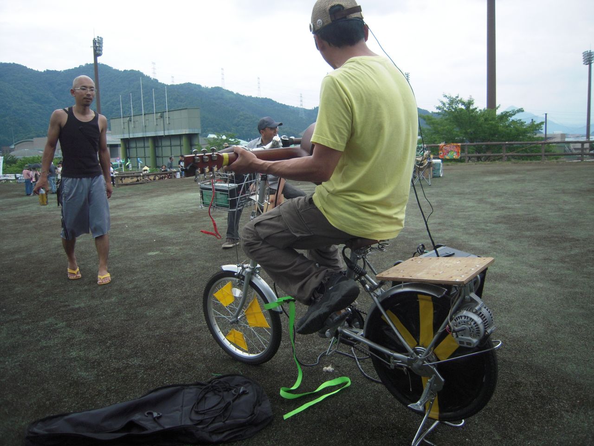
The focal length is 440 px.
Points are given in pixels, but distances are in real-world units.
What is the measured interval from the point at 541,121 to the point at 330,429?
117 feet

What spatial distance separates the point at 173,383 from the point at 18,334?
1.79 meters

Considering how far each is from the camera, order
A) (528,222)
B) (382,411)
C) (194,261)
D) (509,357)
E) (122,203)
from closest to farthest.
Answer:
(382,411), (509,357), (194,261), (528,222), (122,203)

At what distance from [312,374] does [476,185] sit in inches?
462

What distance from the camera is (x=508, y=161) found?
23938mm

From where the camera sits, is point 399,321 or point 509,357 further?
point 509,357

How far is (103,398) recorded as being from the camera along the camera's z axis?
9.34 feet

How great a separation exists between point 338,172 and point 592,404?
2001mm

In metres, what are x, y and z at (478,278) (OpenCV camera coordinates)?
(0.99, 0.30, 2.41)

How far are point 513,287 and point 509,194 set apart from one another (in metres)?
7.33

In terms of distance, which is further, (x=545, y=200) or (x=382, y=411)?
(x=545, y=200)

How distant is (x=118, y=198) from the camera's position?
46.1ft

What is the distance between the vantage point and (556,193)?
10.7m

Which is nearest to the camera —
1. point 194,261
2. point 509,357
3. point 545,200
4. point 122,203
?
point 509,357

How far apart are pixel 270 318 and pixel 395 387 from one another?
0.97m

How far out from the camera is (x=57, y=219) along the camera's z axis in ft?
32.6

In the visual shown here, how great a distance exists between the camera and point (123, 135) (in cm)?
6259

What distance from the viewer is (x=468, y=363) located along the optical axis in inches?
87.3

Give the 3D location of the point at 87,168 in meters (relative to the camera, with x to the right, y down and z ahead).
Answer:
(-2.39, -0.62, 5.04)

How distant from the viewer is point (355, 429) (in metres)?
2.48

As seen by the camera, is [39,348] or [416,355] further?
[39,348]

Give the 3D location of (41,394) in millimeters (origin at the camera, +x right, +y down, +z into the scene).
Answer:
(-1681, 1123, 2906)

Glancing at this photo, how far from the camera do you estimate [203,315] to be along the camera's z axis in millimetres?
3949
